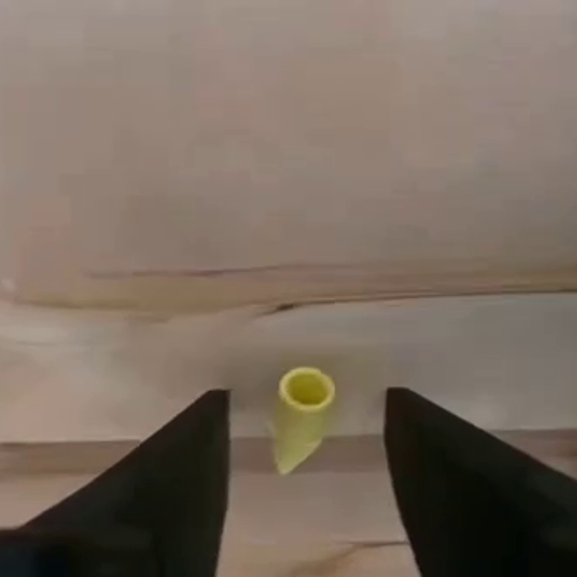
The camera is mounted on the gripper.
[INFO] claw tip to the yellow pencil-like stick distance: 0.004 meters
